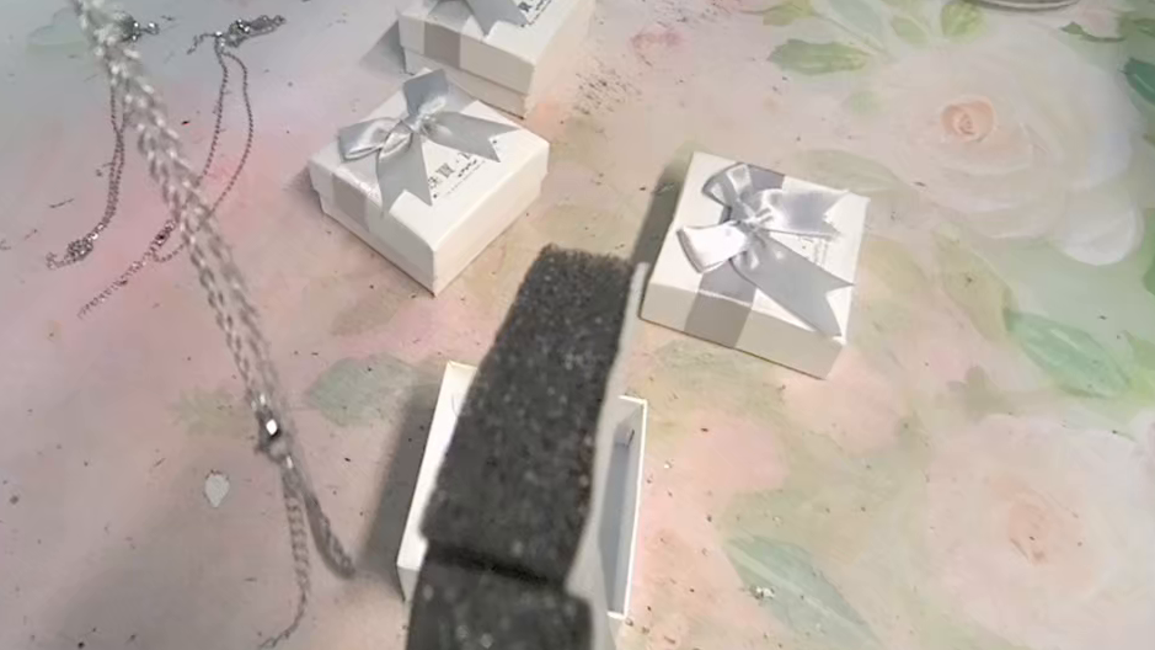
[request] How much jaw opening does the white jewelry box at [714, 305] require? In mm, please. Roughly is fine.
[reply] 73 millimetres
